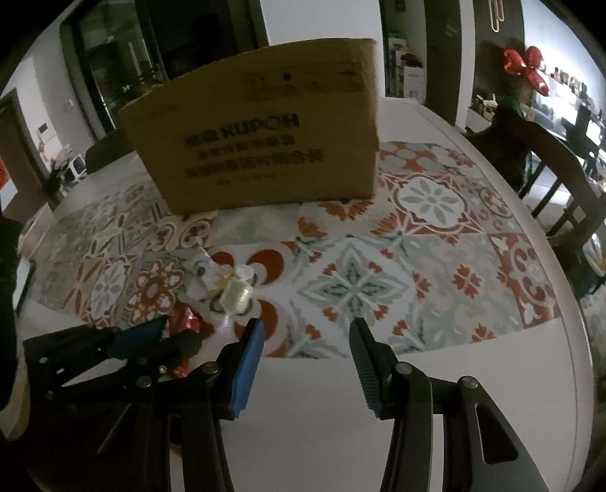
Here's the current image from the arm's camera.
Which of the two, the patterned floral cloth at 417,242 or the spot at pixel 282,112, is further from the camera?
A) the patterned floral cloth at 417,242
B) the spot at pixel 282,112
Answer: A
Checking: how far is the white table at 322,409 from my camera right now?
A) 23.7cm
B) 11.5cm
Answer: B
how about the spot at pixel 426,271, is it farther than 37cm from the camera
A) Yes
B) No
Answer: B
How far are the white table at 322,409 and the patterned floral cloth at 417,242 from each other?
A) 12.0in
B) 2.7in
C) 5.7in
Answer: C
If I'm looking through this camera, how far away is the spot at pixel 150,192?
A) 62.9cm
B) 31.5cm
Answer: B
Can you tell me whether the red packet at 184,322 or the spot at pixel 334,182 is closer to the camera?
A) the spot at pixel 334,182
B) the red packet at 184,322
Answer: B
